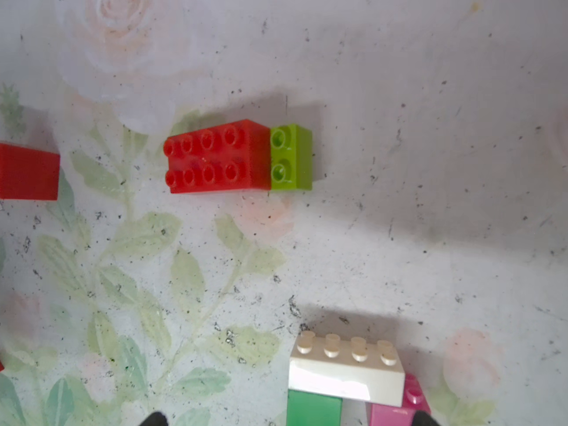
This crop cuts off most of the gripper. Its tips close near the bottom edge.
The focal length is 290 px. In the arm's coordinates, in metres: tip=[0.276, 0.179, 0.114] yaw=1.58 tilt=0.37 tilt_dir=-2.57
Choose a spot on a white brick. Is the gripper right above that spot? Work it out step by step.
White brick: pixel (346, 373)
Where the gripper would land: (321, 313)
Gap right in the picture ~ 0.018 m
Gap up in the picture ~ -0.021 m
Picture right, in the arm's axes = (cos(yaw), sin(yaw)) = (cos(1.58), sin(1.58)) = (-0.009, 1.000)
Picture up, in the arm's axes = (-sin(yaw), cos(yaw)) = (-1.000, -0.009)
Move = gap right * picture right + gap up * picture up = 0.018 * (-0.009, 1.000) + (-0.021) * (-1.000, -0.009) = (0.021, 0.018) m
Goal = tip + move = (0.276, 0.179) + (0.021, 0.018) = (0.297, 0.197) m
Distance to move = sqrt(0.021**2 + 0.018**2) = 0.028 m
Lined up (within 0.02 m)? 0.028 >= 0.02, so no
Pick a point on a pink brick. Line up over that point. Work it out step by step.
Pink brick: pixel (389, 419)
Where the gripper would land: (321, 313)
Gap right in the picture ~ 0.042 m
Gap up in the picture ~ -0.044 m
Picture right, in the arm's axes = (cos(yaw), sin(yaw)) = (cos(1.58), sin(1.58)) = (-0.009, 1.000)
Picture up, in the arm's axes = (-sin(yaw), cos(yaw)) = (-1.000, -0.009)
Move = gap right * picture right + gap up * picture up = 0.042 * (-0.009, 1.000) + (-0.044) * (-1.000, -0.009) = (0.044, 0.042) m
Goal = tip + move = (0.276, 0.179) + (0.044, 0.042) = (0.320, 0.221) m
Distance to move = sqrt(0.044**2 + 0.042**2) = 0.061 m
Already lined up (within 0.02 m)? 0.061 >= 0.02, so no
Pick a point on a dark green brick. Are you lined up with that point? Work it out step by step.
Dark green brick: pixel (313, 424)
Where the gripper would land: (321, 313)
Gap right in the picture ~ 0.000 m
Gap up in the picture ~ -0.053 m
Picture right, in the arm's axes = (cos(yaw), sin(yaw)) = (cos(1.58), sin(1.58)) = (-0.009, 1.000)
Picture up, in the arm's axes = (-sin(yaw), cos(yaw)) = (-1.000, -0.009)
Move = gap right * picture right + gap up * picture up = 0.000 * (-0.009, 1.000) + (-0.053) * (-1.000, -0.009) = (0.053, 0.000) m
Goal = tip + move = (0.276, 0.179) + (0.053, 0.000) = (0.329, 0.179) m
Distance to move = sqrt(0.053**2 + 0.000**2) = 0.053 m
Lined up (within 0.02 m)? 0.053 >= 0.02, so no
